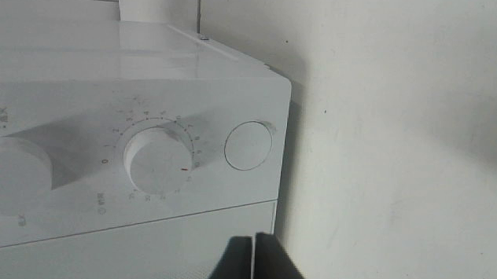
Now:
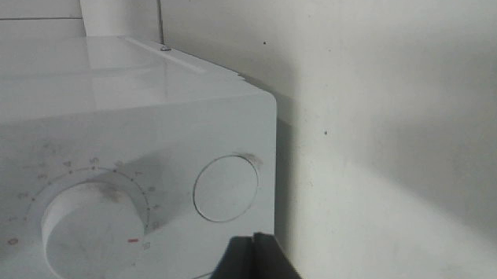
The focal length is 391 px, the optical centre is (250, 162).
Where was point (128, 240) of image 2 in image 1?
[181, 169]
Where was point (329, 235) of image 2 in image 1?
[319, 188]
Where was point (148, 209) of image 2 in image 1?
[193, 152]
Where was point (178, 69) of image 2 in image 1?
[218, 56]
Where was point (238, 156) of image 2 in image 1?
[259, 122]
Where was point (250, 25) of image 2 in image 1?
[276, 26]
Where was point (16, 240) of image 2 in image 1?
[106, 161]
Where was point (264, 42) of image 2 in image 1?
[286, 41]
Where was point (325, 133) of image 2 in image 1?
[325, 112]
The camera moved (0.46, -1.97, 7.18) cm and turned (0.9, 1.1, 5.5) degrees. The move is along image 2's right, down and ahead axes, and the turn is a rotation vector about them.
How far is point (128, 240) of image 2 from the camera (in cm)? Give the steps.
Same point in image 1: (181, 169)
Lens distortion: small
Corrected for the turn = (181, 169) rotated by (-0.9, -1.1, -5.5) degrees = (174, 182)
Parallax in y = 182 − 240 = -58 px
Pixels from centre = 182 − 162 = 20 px
Depth = (focal length × move down − pixels from centre × move ahead) / parallax = (391 × (-1.97) − 20 × 7.18) / (-58) = (-770.27 − 143.6) / (-58) = -913.87 / (-58) = 15.8 cm
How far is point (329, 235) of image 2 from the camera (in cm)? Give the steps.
Same point in image 1: (319, 188)
Lens distortion: small
Corrected for the turn = (319, 188) rotated by (-0.9, -1.1, -5.5) degrees = (314, 188)
Parallax in y = 188 − 235 = -47 px
Pixels from centre = 188 − 162 = 26 px
Depth = (focal length × move down − pixels from centre × move ahead) / parallax = (391 × (-1.97) − 26 × 7.18) / (-47) = (-770.27 − 186.68) / (-47) = -956.95 / (-47) = 20.4 cm
